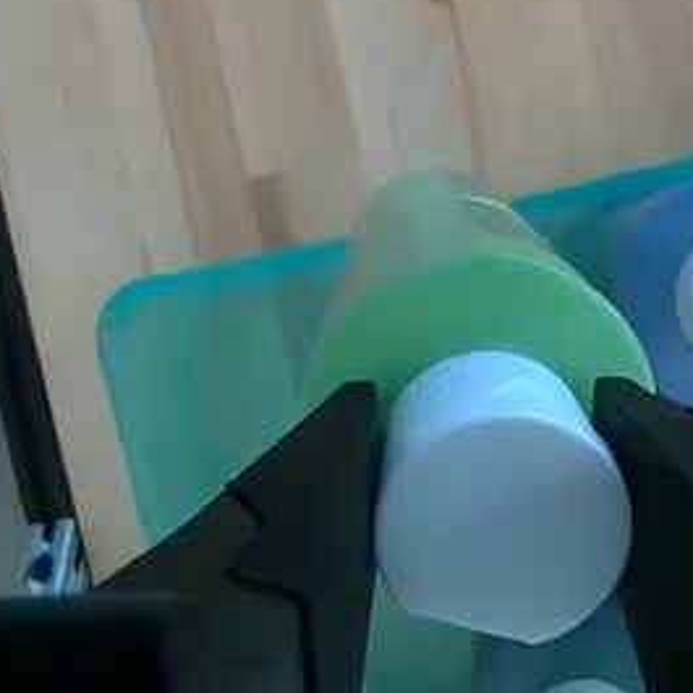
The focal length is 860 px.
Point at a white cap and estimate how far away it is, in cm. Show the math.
Position in the image: (500, 503)
Endpoints: (383, 479), (629, 513)
Apparent size = sqrt((629 - 383)^2 + (513 - 479)^2) = 248 px
Physical size ≈ 2.6 cm
Distance = focal length * physical size / apparent size = 860 * 2.6 / 248 = 9.0 cm
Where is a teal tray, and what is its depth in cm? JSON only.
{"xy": [205, 328], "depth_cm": 32.4}
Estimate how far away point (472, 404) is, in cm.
9.1
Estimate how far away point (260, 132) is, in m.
0.320
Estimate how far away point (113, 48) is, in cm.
32.4
